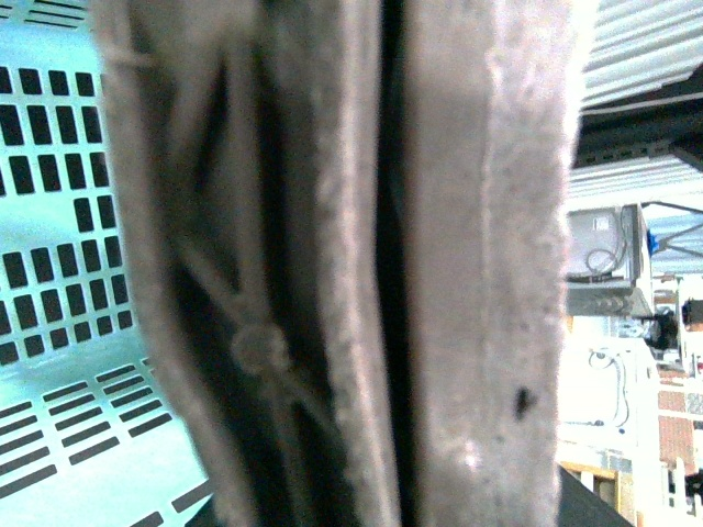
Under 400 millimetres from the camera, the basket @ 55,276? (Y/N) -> Y
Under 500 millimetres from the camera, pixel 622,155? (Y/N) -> N
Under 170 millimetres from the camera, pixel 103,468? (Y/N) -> N
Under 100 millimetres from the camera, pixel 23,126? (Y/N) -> N
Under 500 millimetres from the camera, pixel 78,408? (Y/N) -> Y
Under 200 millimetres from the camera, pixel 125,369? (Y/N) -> N
